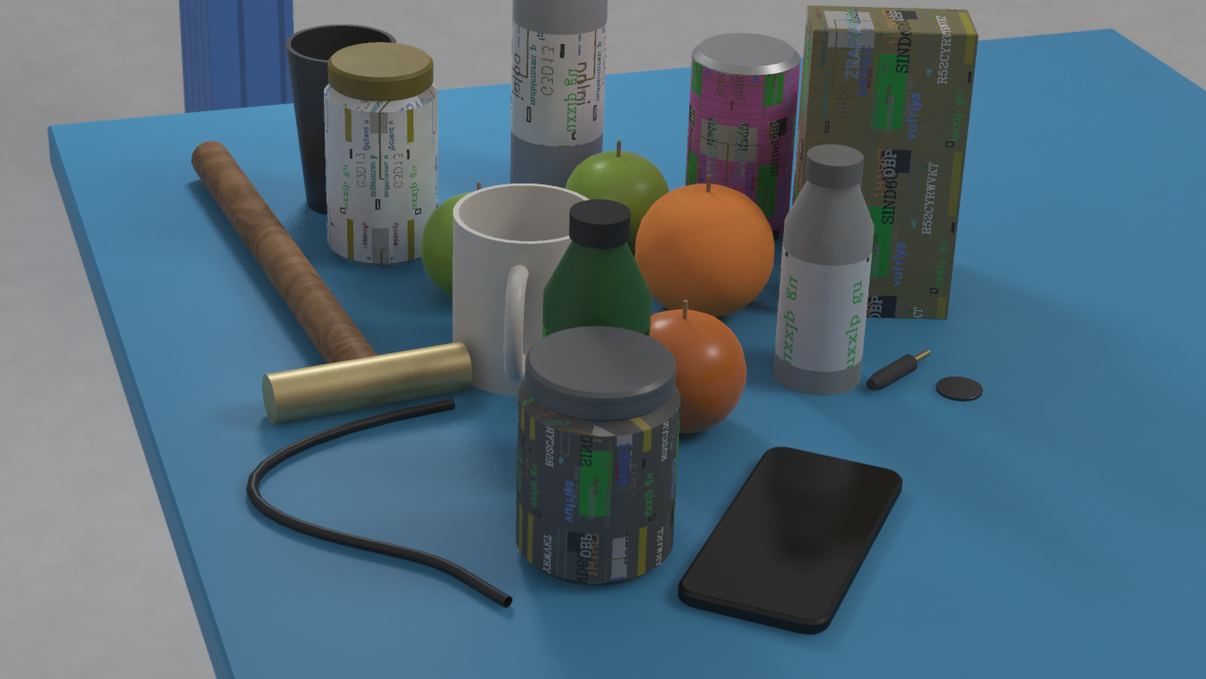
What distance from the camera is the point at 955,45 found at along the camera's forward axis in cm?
130.6

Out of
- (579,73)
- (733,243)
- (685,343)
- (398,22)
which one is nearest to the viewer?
(685,343)

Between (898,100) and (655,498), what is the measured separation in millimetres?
331

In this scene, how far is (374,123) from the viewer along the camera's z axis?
4.504ft

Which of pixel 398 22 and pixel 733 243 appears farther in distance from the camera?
pixel 398 22

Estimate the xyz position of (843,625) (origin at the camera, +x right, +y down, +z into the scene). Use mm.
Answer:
(112, 133, 1098)

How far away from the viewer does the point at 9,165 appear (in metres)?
3.634

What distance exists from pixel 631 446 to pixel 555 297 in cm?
10.6

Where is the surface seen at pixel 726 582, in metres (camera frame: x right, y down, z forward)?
(0.058, 0.115, 1.112)

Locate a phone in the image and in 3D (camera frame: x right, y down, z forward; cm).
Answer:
(792, 540), at (9.2, 9.8, 114.7)

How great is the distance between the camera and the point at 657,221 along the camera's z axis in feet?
4.417

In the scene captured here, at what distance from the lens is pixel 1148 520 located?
1.190 m

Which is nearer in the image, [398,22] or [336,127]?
[336,127]

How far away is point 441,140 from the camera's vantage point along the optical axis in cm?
160.4

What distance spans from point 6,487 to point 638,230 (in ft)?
5.293

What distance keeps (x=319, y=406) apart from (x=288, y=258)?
15.4cm

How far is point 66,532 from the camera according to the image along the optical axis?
270.5cm

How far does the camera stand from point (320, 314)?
4.307 feet
